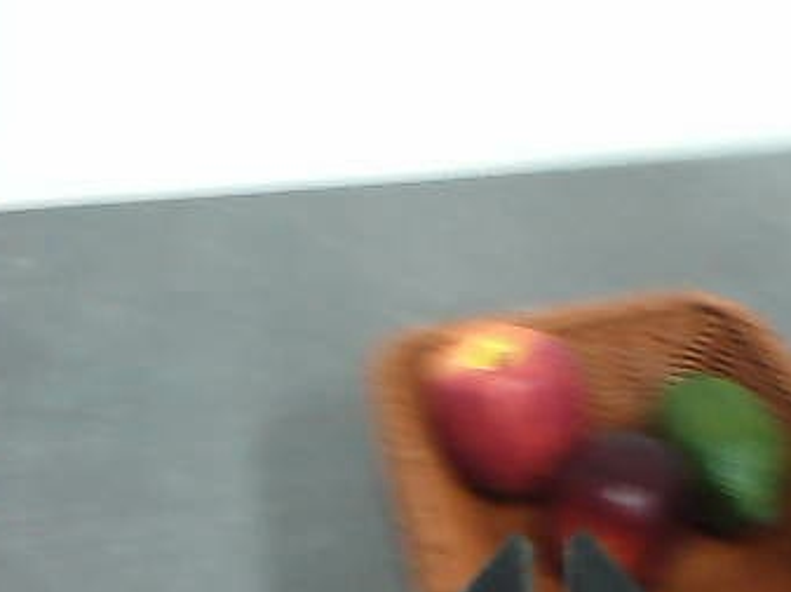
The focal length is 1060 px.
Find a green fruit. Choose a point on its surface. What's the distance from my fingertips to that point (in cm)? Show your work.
Where the fingertips would meet: pixel (558, 567), depth ≈ 12.3 cm
Green fruit: pixel (717, 421), depth ≈ 46.0 cm
Ahead = object depth - fingertip depth = 46.0 - 12.3 = 33.7 cm
Right of the fingertips ≈ 7.1 cm
Down from the fingertips ≈ 1.8 cm
Straight-line distance = √(ahead² + right² + down²) = √(33.7² + 7.1² + 1.8²) = 34.5 cm
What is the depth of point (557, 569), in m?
0.450
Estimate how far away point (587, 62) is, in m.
0.791
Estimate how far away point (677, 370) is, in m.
0.548
